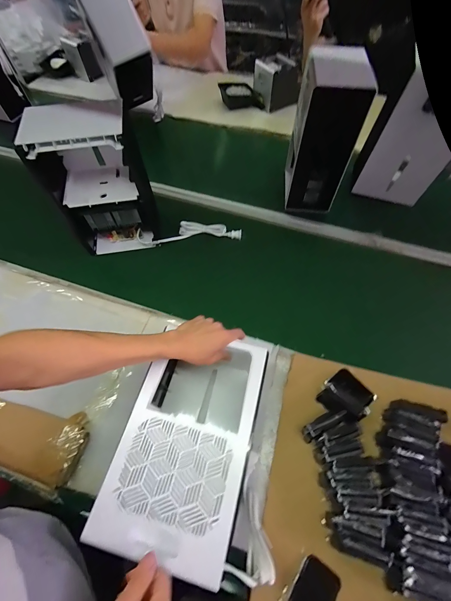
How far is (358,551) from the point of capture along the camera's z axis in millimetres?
437

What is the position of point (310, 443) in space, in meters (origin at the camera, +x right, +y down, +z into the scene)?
(0.175, 0.296, 0.565)

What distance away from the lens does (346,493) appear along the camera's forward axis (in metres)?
0.468

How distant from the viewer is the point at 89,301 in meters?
0.750

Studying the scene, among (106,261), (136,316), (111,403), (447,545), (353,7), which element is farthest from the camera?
(353,7)

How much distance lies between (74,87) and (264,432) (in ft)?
5.831

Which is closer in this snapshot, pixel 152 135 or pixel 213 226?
pixel 213 226

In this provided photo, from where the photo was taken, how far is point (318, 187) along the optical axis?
82.7 centimetres

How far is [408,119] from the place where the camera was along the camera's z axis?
2.370ft

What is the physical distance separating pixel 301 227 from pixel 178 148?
618 mm

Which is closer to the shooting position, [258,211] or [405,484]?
[405,484]

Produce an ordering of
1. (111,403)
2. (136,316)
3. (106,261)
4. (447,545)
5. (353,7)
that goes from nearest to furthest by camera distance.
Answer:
(447,545)
(111,403)
(136,316)
(106,261)
(353,7)

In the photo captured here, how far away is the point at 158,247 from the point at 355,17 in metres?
1.169

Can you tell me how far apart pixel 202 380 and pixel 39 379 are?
0.338m

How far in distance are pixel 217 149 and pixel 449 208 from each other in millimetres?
861

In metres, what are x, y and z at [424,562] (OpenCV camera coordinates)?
(0.308, 0.406, 0.424)

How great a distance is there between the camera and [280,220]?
903 mm

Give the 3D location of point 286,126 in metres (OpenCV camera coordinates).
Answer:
(0.242, -0.693, 1.090)

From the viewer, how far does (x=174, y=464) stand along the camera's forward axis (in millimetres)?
425

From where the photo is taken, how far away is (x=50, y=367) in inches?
14.41

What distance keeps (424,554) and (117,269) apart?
2.948 feet

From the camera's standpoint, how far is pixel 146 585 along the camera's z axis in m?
0.326

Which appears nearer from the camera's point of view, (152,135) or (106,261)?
(106,261)
